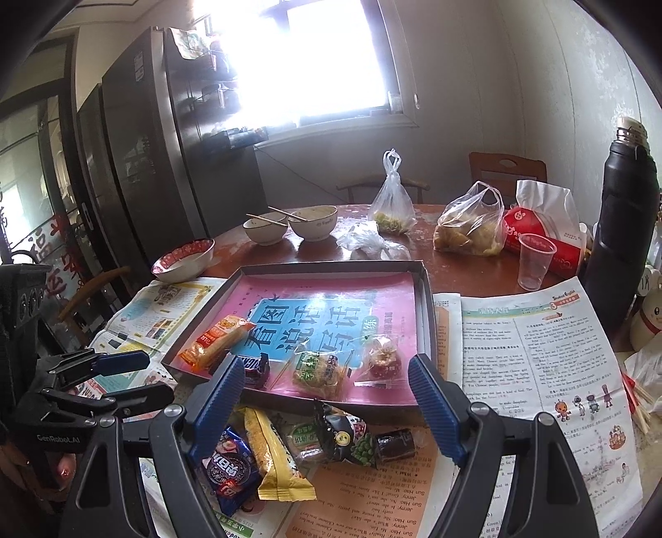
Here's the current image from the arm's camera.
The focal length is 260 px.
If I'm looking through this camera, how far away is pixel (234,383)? That's 10.2 centimetres.
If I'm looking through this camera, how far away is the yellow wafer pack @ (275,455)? That's 15.4 centimetres.
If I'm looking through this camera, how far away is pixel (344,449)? That's 14.5 centimetres.
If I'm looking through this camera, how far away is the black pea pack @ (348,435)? That's 15.3 centimetres.
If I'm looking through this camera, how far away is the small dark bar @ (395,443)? That's 16.5 centimetres.
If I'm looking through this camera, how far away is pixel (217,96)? That's 77.2 centimetres.
